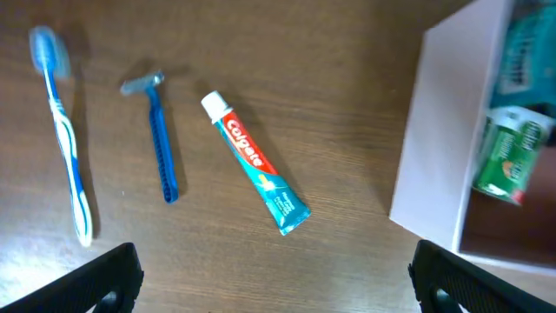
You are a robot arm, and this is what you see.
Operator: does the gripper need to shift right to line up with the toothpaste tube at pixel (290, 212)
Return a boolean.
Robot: true
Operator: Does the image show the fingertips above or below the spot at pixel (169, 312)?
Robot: above
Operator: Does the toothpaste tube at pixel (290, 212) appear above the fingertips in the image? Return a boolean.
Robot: true
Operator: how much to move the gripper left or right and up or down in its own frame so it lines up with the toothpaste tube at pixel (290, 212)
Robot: 1.2 cm to the right; 8.9 cm down
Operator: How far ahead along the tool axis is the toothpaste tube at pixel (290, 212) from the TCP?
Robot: about 14.2 cm
